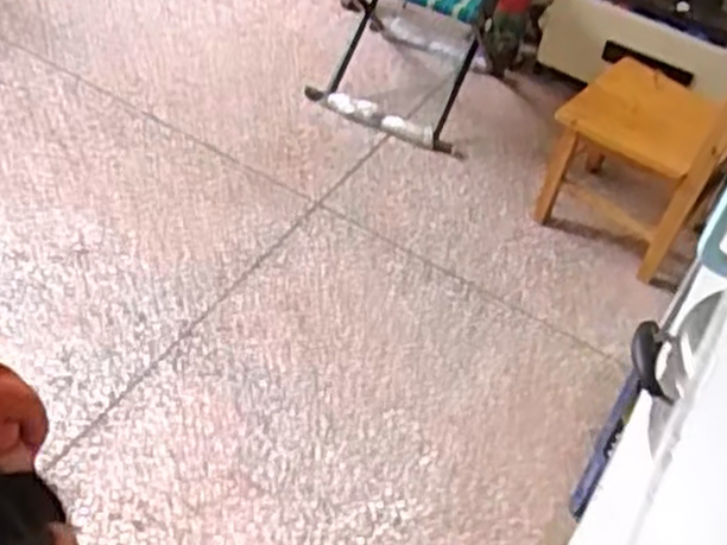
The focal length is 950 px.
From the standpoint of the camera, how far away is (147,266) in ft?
6.023

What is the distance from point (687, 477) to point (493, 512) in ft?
3.514

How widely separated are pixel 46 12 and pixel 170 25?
1.066 ft

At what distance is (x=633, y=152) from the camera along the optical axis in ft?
5.832

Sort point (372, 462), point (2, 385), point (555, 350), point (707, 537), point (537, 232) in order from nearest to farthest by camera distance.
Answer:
1. point (2, 385)
2. point (707, 537)
3. point (372, 462)
4. point (555, 350)
5. point (537, 232)

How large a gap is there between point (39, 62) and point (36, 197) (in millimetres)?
522

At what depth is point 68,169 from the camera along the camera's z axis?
2084mm

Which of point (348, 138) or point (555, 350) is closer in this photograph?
point (555, 350)

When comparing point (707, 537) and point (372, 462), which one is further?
point (372, 462)

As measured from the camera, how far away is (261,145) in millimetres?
2230

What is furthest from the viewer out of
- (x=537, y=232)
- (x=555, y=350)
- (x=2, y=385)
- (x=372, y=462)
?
(x=537, y=232)

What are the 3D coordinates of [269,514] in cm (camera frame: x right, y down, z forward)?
(-14.7, 37.4, 151.2)

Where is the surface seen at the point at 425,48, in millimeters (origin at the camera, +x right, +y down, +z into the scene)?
(170, -611, 2561)

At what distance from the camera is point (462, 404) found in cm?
171.2

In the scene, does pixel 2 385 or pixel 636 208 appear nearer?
pixel 2 385

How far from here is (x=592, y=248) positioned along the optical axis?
2061mm

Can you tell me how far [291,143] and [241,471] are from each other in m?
0.907

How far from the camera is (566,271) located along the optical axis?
78.53 inches

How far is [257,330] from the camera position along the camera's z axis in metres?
1.785

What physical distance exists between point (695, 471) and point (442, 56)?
82.79 inches

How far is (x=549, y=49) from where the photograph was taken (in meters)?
2.421

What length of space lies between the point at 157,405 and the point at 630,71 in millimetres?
1160

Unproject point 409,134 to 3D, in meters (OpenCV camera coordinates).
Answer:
(0.108, -0.327, 2.242)
